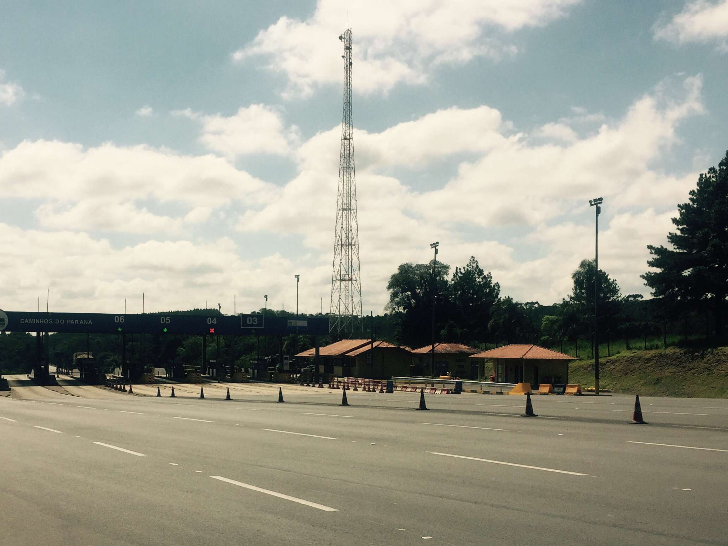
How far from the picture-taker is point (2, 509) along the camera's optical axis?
8784 millimetres

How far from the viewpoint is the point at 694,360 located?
215ft

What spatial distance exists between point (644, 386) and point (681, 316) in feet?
40.5

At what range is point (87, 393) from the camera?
59.7 metres

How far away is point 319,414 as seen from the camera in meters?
27.0

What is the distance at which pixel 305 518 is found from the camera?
27.3ft

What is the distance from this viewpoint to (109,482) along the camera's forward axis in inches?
422

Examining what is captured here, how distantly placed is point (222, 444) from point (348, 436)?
3351 mm

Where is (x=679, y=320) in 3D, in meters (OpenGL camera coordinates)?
(32.10, -4.83, -78.31)

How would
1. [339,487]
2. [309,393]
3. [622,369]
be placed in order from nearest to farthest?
[339,487]
[309,393]
[622,369]

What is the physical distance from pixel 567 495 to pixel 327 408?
21689 millimetres

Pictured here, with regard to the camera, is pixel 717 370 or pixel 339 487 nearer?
pixel 339 487

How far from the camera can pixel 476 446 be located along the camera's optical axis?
50.8 ft

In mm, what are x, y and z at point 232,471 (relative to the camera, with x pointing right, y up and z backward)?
(-2138, -3237, -11832)

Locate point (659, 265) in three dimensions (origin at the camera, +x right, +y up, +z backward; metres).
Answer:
(27.67, 0.74, -71.92)

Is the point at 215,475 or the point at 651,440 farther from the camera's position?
the point at 651,440

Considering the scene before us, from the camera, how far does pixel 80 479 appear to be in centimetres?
1107

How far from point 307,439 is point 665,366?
5721cm

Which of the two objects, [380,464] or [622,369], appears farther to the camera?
[622,369]

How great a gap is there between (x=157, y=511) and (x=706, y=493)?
711cm

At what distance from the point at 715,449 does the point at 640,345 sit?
222 feet

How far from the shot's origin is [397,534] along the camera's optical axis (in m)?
7.62

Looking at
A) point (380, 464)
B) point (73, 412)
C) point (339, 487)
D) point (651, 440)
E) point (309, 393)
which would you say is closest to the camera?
point (339, 487)
